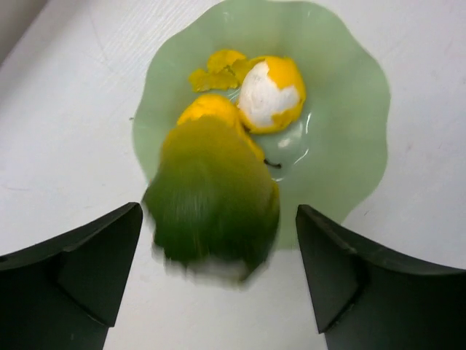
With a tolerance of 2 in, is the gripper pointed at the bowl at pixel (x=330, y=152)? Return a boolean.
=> False
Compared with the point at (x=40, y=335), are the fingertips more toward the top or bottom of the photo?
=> Top
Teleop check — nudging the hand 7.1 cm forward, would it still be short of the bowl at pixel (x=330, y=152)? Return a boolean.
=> True
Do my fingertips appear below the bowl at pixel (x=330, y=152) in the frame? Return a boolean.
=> True
